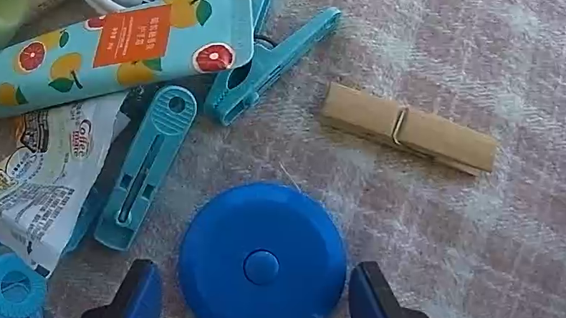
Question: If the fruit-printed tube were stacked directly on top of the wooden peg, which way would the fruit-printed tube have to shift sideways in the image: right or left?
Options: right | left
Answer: right

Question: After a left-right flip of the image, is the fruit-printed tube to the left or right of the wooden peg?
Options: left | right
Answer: right

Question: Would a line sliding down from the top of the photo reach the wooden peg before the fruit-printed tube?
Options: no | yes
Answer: no

